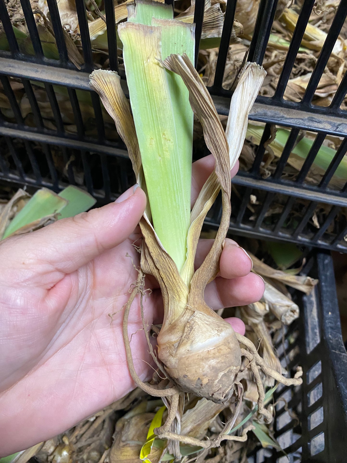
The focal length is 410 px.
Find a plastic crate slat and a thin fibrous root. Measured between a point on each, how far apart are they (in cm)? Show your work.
Plastic crate slat: at (310, 157), depth ~ 23.5 cm
Thin fibrous root: at (128, 349), depth ~ 22.0 cm
Offset across the image ~ 14.8 cm
Depth offset = 23.5 - 22.0 = 1.5 cm
Total distance = sqrt(offset across the image**2 + depth offset**2) = sqrt(14.8**2 + 1.5**2) = 14.9 cm
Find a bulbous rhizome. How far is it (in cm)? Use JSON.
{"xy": [201, 354], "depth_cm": 19.2}
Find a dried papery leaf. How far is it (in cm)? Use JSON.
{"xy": [129, 138], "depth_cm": 20.5}
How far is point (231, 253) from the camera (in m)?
0.218
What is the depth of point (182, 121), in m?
0.200
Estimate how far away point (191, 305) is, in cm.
20.3
